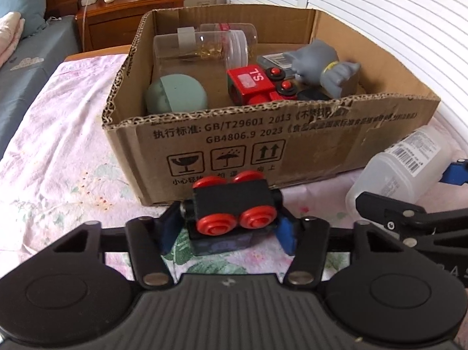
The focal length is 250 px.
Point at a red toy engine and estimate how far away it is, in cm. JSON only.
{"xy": [250, 85], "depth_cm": 19.2}
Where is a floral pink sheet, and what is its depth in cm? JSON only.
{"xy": [58, 177], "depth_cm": 17.2}
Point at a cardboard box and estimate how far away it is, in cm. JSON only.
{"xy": [297, 142], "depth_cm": 14.2}
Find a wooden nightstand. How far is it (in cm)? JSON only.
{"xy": [111, 25], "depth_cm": 84.1}
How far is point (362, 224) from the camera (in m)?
0.09
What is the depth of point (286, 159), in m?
0.15
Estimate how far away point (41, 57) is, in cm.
54.3
